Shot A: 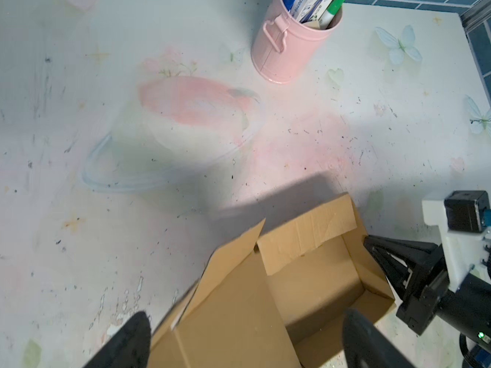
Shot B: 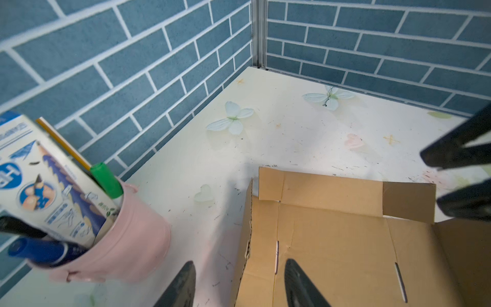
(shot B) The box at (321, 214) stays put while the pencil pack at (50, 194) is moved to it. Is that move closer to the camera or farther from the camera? farther
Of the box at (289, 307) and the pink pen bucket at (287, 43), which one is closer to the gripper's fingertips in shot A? the box
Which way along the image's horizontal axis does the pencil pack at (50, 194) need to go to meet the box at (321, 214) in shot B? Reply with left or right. right
